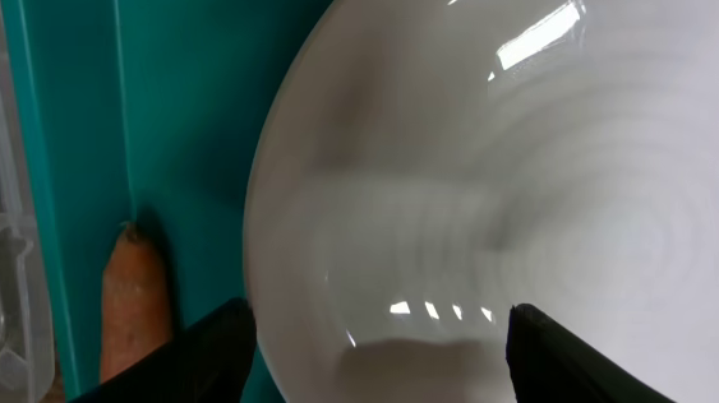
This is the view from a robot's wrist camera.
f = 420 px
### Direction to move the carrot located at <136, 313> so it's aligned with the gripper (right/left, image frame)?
Right.

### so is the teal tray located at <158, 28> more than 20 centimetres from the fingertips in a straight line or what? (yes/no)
No.

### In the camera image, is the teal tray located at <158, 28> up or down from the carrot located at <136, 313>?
Up.

